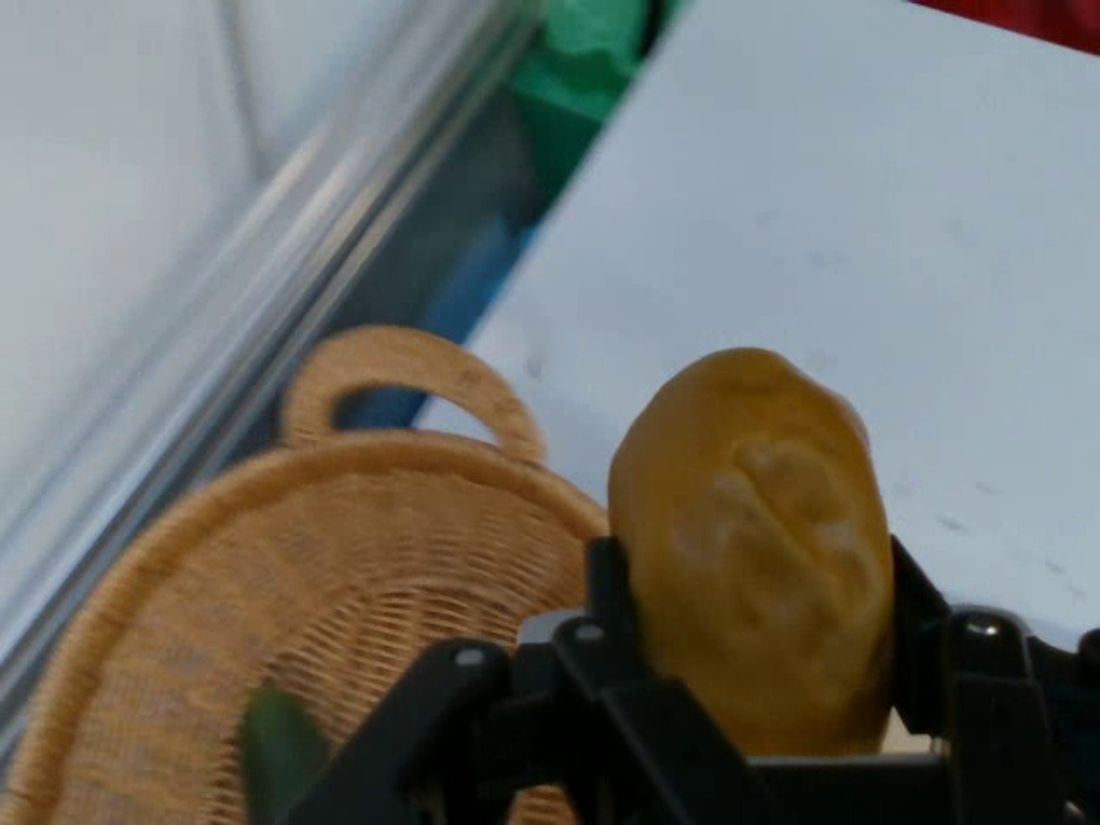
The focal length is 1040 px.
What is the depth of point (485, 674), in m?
0.128
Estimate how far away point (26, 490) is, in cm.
59.9
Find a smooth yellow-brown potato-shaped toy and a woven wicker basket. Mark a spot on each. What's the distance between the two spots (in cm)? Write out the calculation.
Smooth yellow-brown potato-shaped toy: at (746, 502), depth ≈ 14.9 cm
Woven wicker basket: at (341, 550), depth ≈ 46.9 cm
Difference across the image ≈ 13.2 cm
Depth difference = 46.9 − 14.9 = 32.0 cm
Straight-line distance = √(difference across the image² + depth difference²) = √(13.2² + 32.0²) = 34.6 cm
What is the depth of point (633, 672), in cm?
12.3
